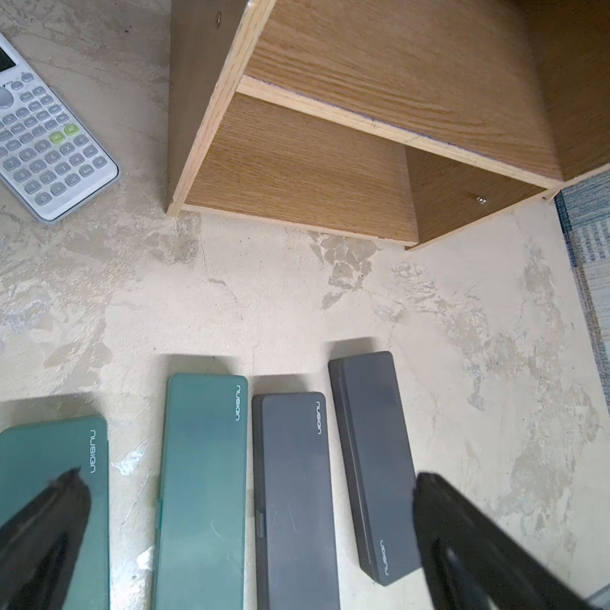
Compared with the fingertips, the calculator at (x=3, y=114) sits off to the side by 20.0 centimetres left.
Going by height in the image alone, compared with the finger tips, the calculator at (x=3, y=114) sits higher.
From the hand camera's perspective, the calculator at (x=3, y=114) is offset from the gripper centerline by 8.7 centimetres up.
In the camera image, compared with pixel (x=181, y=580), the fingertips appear higher.
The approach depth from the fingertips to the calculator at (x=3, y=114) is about 24.3 centimetres.
